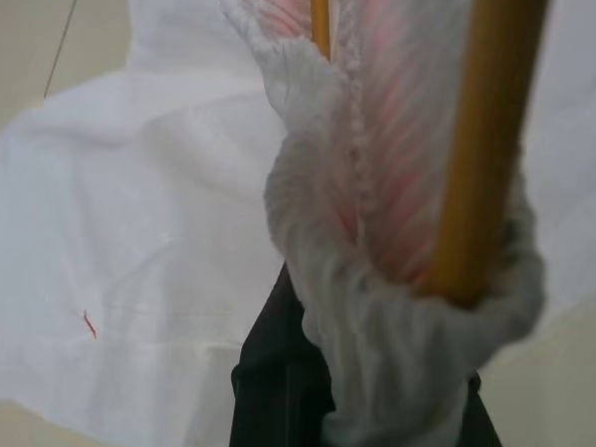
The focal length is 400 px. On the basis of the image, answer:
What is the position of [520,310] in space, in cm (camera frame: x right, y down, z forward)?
(3.5, 1.4, 6.2)

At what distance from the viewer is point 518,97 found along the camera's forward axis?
61mm

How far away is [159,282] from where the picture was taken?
163 millimetres

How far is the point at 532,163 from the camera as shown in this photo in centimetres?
13.5

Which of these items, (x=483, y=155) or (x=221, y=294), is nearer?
(x=483, y=155)

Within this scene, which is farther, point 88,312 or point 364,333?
point 88,312

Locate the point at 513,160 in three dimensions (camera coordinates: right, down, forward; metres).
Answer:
(0.035, -0.010, 0.064)

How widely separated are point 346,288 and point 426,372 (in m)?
0.017

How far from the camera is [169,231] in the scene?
169 millimetres

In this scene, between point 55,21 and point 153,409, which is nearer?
point 153,409

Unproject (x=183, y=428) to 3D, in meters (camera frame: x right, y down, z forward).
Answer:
(-0.042, 0.076, 0.146)

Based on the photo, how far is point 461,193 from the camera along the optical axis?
0.199 feet

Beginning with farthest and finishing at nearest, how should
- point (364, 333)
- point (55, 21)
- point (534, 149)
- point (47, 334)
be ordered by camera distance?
point (55, 21), point (47, 334), point (534, 149), point (364, 333)

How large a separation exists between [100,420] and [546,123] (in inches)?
7.93

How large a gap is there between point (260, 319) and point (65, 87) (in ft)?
0.786

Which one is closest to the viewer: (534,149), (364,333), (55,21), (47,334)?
(364,333)

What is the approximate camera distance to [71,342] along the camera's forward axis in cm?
16.6

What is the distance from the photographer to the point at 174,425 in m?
0.147

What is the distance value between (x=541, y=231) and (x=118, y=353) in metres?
0.162

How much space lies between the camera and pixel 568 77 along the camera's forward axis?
0.137 m

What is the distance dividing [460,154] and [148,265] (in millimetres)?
139

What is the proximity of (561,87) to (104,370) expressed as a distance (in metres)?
0.201

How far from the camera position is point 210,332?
153mm
